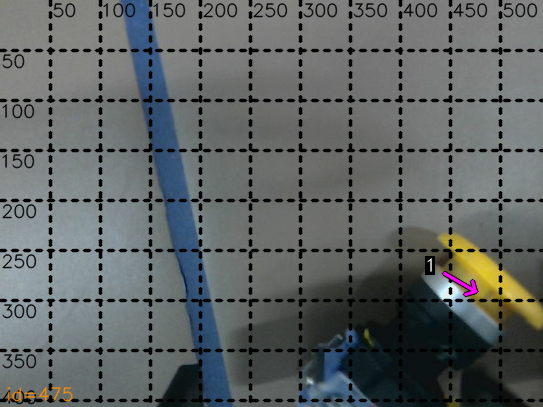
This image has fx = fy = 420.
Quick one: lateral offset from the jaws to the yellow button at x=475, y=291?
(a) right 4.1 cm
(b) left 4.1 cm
a
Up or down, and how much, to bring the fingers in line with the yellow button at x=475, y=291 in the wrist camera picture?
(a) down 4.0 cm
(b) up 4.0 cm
b
